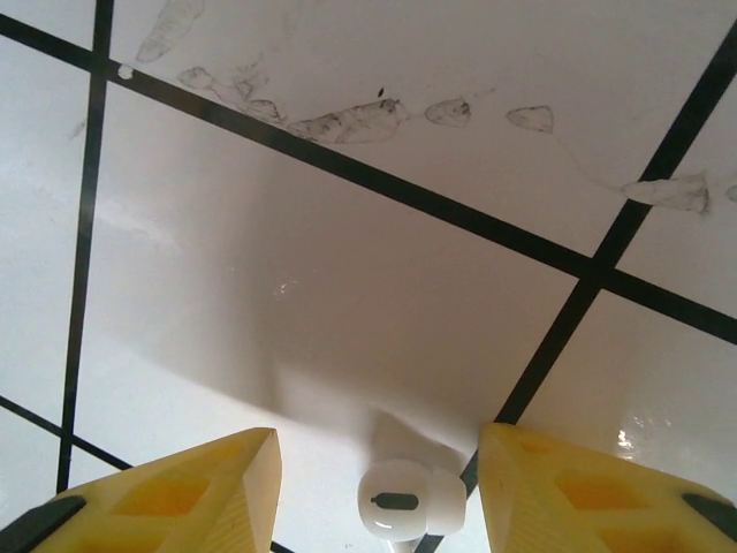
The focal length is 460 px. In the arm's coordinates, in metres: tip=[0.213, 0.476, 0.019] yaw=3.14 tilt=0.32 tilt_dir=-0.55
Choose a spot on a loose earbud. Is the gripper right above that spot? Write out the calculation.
Loose earbud: pixel (411, 499)
Spot straight below the gripper: (384, 434)
Error right in the picture ≈ 0.008 m
Error up in the picture ≈ -0.007 m
Picture right, in the arm's axes = (cos(yaw), sin(yaw)) = (cos(3.14), sin(3.14)) = (-1.000, 0.002)
Picture up, in the arm's axes = (-sin(yaw), cos(yaw)) = (-0.002, -1.000)
Move = error right × picture right + error up × picture up = 0.008 × (-1.000, 0.002) + (-0.007) × (-0.002, -1.000) = (-0.008, 0.007) m
Target = tip + move = (0.213, 0.476) + (-0.008, 0.007) = (0.205, 0.483) m
Distance to move = √((-0.008)² + 0.007²) = 0.011 m
Lined up (within 0.02 m)? 0.011 < 0.02, so yes
